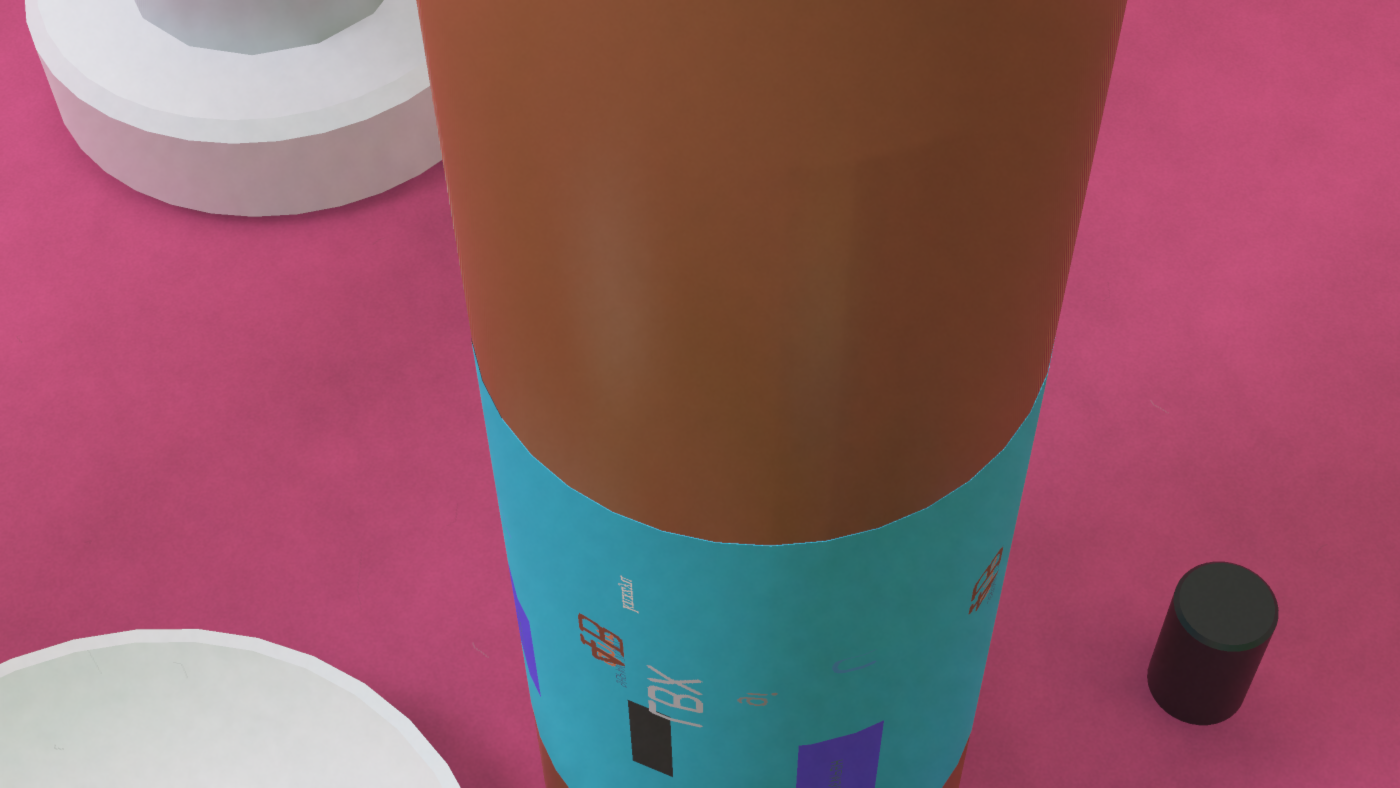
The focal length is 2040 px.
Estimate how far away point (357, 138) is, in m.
0.504
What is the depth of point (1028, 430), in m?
0.300
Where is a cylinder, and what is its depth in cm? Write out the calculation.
Pixel: (1212, 642)
Edge pixels: (1163, 623), (1259, 664)
Size in the image = √((1259 − 1163)² + (664 − 623)²) = 104 px
Actual size ≈ 2.1 cm
Depth = focal length × actual size / size in the image = 2040 × 2.1 / 104 = 41.2 cm
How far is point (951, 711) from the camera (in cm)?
35.5
